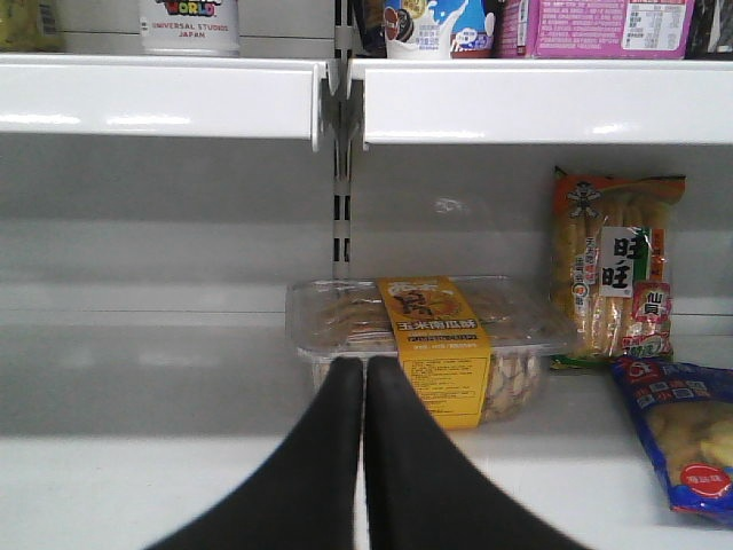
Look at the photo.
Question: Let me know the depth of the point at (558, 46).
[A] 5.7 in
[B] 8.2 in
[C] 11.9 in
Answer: C

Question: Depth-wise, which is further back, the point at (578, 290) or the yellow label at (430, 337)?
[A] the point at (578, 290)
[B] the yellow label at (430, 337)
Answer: A

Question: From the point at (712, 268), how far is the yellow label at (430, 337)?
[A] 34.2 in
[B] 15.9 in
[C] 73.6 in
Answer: B

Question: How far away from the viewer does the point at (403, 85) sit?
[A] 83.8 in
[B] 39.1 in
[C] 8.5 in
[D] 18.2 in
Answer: C

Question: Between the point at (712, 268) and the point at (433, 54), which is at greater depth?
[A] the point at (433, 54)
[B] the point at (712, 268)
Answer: B

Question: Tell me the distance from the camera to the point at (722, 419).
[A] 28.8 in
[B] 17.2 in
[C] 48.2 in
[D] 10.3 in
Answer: B

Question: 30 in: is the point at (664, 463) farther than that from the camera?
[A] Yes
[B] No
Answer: B

